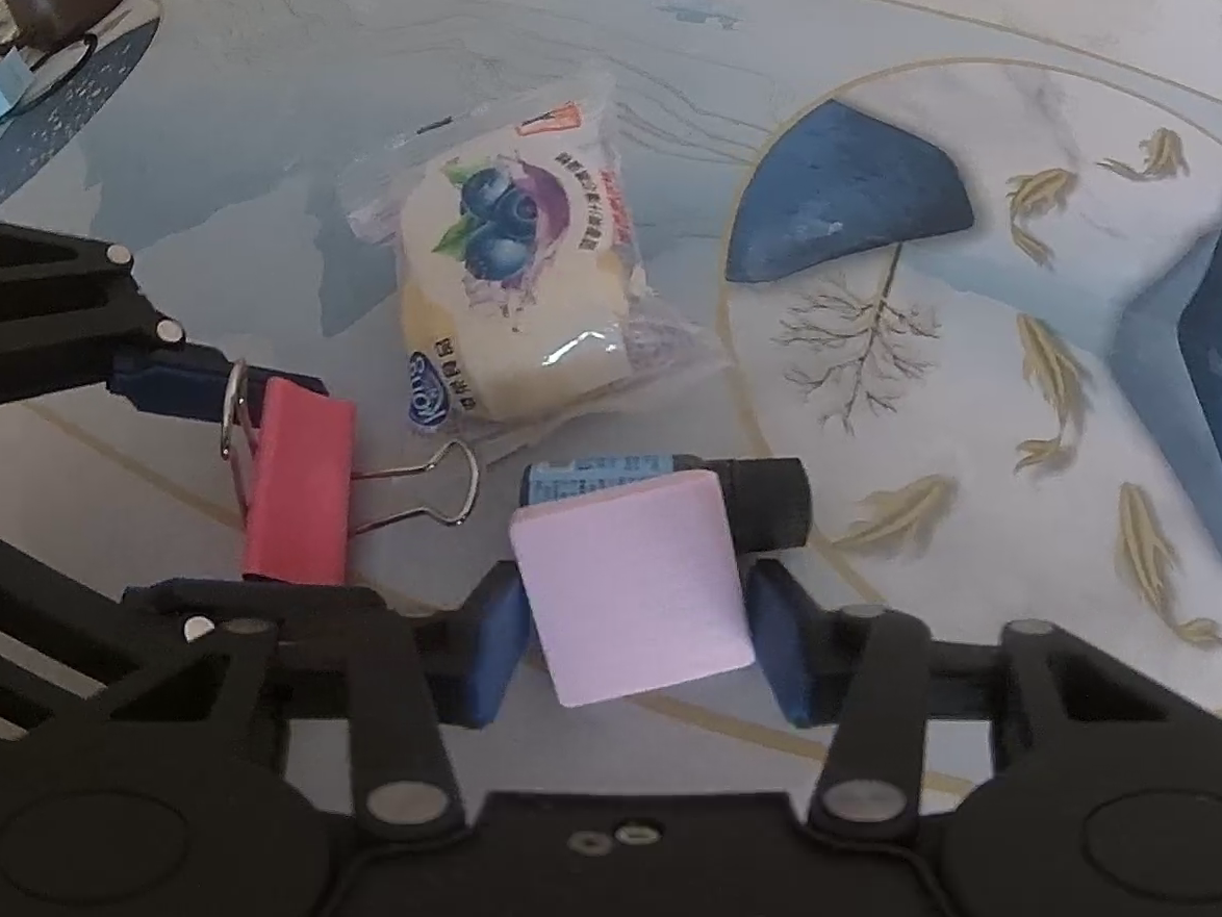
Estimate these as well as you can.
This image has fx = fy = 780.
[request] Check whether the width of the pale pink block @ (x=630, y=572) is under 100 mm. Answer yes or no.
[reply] yes
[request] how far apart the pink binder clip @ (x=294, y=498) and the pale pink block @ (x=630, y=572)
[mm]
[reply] 82 mm
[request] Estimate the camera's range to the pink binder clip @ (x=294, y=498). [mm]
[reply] 164 mm
